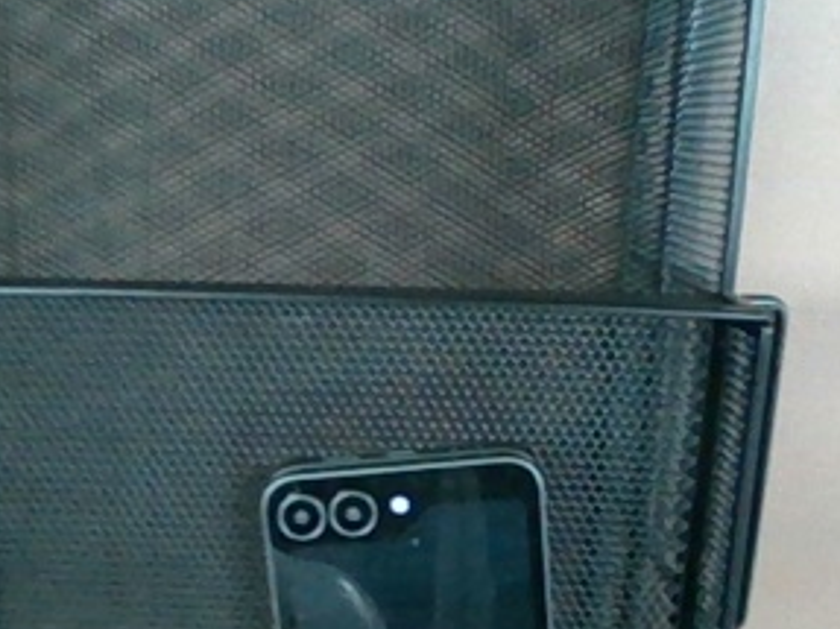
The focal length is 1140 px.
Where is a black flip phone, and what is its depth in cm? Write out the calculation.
Location: (408, 609)
Edges: (274, 616), (549, 599)
Apparent size = √((549 − 274)² + (616 − 599)²) = 276 px
Physical size ≈ 7.1 cm
Depth = focal length × physical size / apparent size = 1140 × 7.1 / 276 = 29.3 cm
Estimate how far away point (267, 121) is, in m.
0.398
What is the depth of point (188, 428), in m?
0.419
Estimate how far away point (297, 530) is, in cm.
29.0
